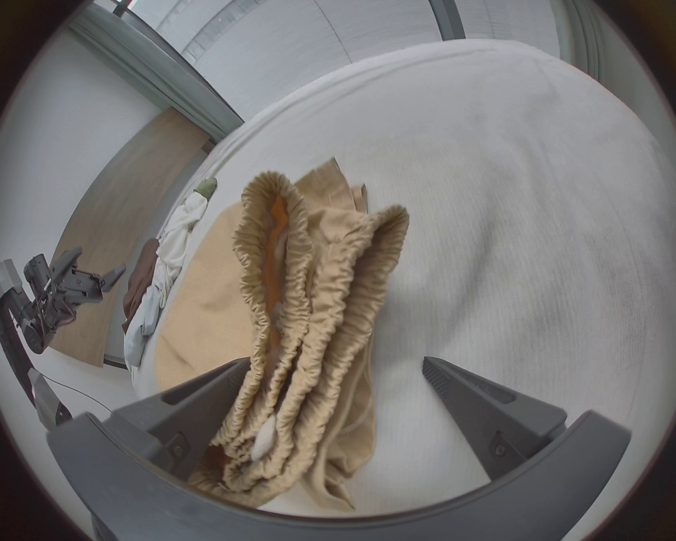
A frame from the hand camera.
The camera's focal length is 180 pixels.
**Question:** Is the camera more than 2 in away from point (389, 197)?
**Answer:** yes

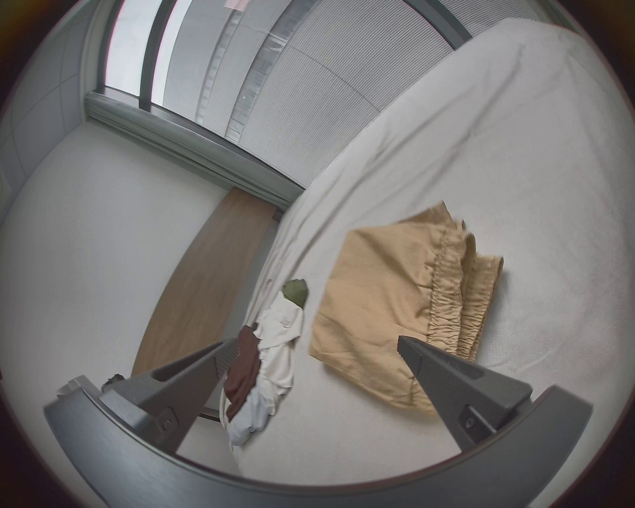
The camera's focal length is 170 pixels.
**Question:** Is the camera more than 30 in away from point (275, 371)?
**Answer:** no

